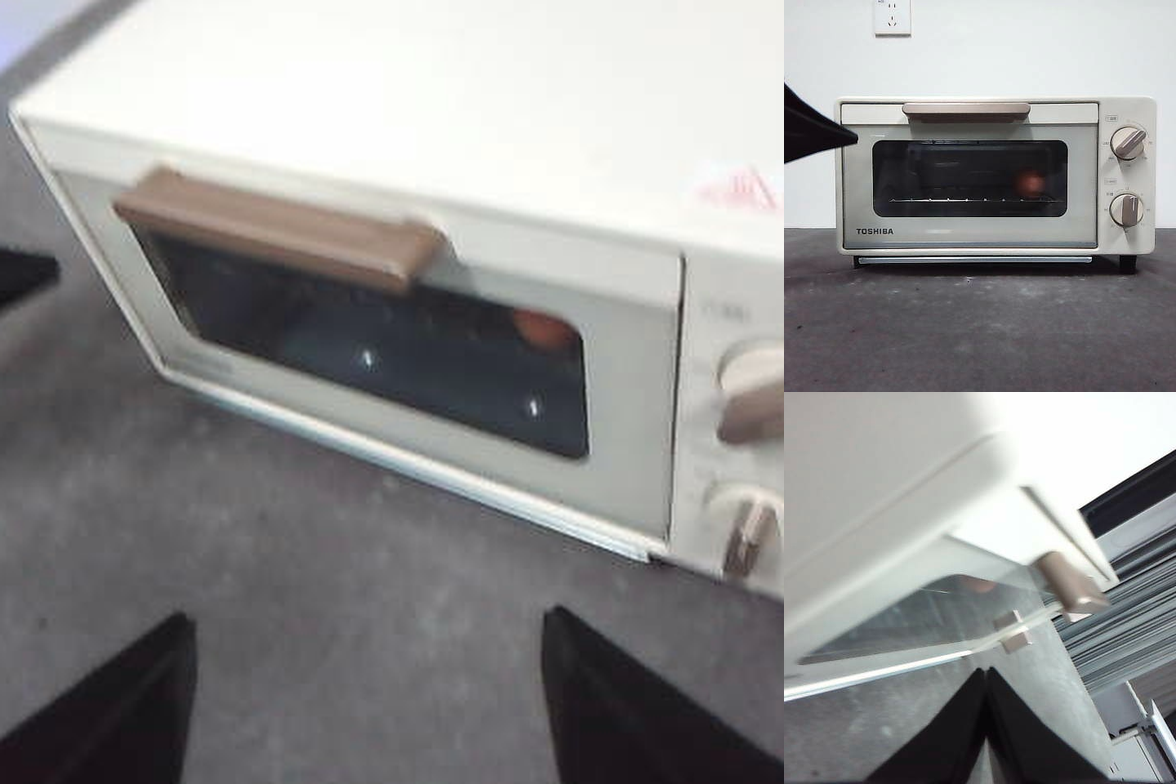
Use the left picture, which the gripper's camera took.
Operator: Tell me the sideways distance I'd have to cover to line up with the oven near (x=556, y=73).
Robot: right by 6.6 centimeters
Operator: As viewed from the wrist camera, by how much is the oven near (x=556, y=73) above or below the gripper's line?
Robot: up by 6.8 centimeters
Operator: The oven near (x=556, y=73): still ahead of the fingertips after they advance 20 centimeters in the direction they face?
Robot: yes
